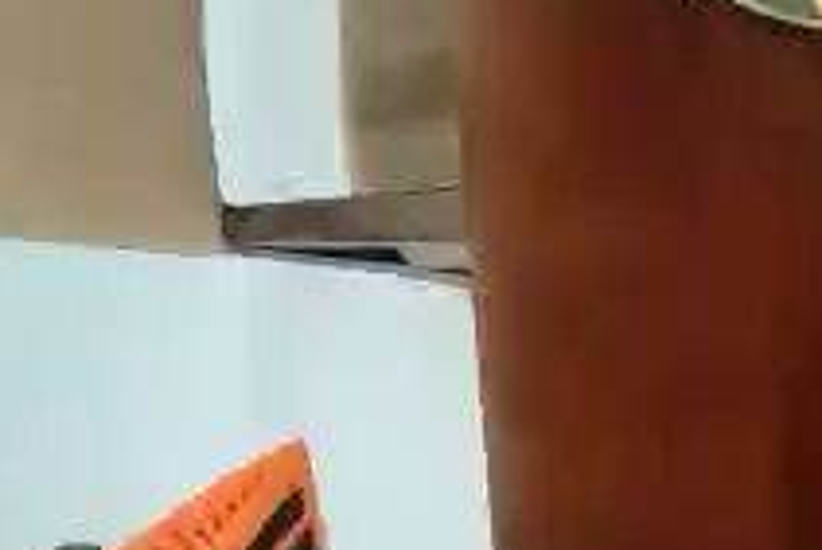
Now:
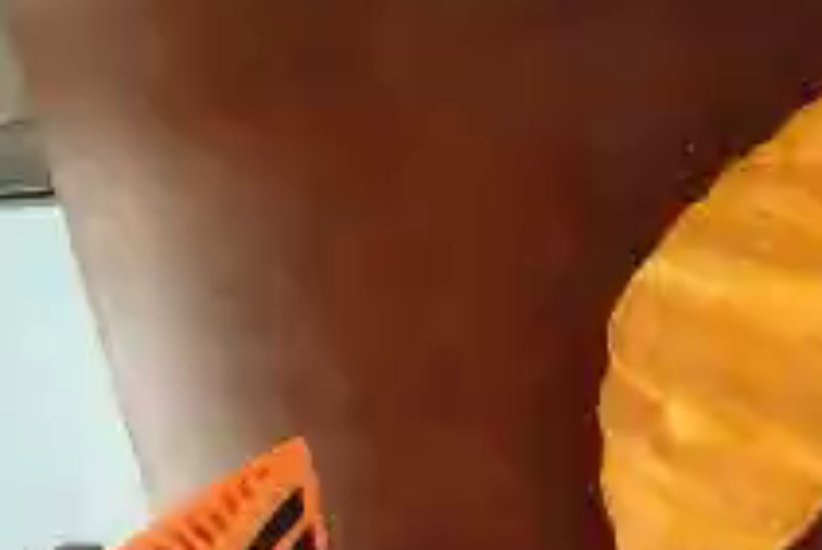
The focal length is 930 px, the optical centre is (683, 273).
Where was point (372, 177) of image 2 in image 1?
[694, 237]
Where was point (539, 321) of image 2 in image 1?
[804, 359]
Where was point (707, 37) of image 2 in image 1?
out of view
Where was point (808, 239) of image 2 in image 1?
out of view
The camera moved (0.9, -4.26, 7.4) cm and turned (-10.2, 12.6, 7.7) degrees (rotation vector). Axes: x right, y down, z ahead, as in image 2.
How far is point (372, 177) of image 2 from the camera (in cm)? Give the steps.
Match in image 1: (694, 237)
Lens distortion: small
Without the rotation = (694, 237) rotated by (10.2, -12.6, -7.7) degrees = (468, 78)
Disparity in y = 78 - 177 = -99 px
Pixels from centre = 78 - 273 = -195 px
Depth = (focal length * move down - pixels from centre * move ahead) / disparity = (930 * (-4.26) - (-195) * 7.4) / (-99) = (-3961.8 - (-1443)) / (-99) = -2518.8 / (-99) = 25.4 cm
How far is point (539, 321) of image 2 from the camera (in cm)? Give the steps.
Match in image 1: (804, 359)
Lens distortion: small
Without the rotation = (804, 359) rotated by (10.2, -12.6, -7.7) degrees = (598, 190)
Disparity in y = 190 - 321 = -131 px
Pixels from centre = 190 - 273 = -83 px
Depth = (focal length * move down - pixels from centre * move ahead) / disparity = (930 * (-4.26) - (-83) * 7.4) / (-131) = (-3961.8 - (-614.2)) / (-131) = -3347.6 / (-131) = 25.6 cm
